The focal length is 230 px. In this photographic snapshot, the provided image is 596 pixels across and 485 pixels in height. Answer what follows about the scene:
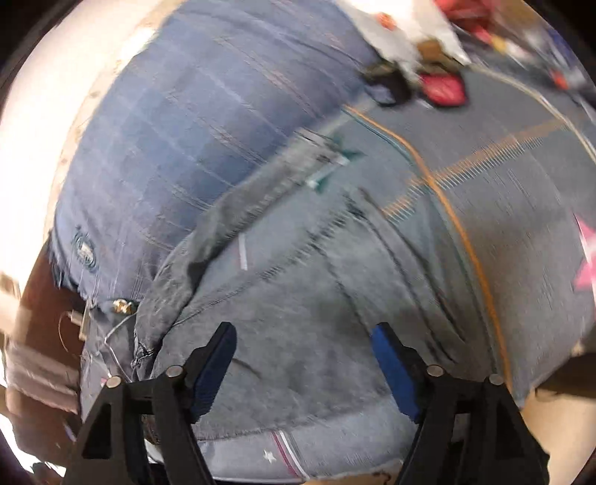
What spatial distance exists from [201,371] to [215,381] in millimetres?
13

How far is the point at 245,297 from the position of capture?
22.9cm

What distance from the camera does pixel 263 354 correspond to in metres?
0.190

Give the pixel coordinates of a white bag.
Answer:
(402, 33)

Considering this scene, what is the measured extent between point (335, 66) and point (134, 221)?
55.4 cm

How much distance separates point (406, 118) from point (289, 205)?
0.166m

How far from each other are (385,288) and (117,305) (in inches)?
30.29

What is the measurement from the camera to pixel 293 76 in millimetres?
318

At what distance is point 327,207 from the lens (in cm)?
20.9

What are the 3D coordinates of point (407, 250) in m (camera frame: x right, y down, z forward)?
(0.073, -0.007, 0.147)

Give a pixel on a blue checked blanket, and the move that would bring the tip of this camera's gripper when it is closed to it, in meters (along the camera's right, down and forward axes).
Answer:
[194,123], offset (-0.210, -0.301, 0.222)

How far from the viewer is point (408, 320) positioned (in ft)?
0.423

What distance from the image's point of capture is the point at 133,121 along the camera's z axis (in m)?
0.319

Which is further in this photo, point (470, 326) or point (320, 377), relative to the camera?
point (320, 377)

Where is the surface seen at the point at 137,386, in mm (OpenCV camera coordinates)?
(-66, 51, 64)

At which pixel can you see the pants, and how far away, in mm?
(298, 328), 179 mm

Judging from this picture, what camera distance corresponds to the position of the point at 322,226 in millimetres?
205

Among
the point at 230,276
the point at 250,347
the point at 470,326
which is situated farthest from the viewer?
the point at 230,276

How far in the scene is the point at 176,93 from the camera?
0.308 metres
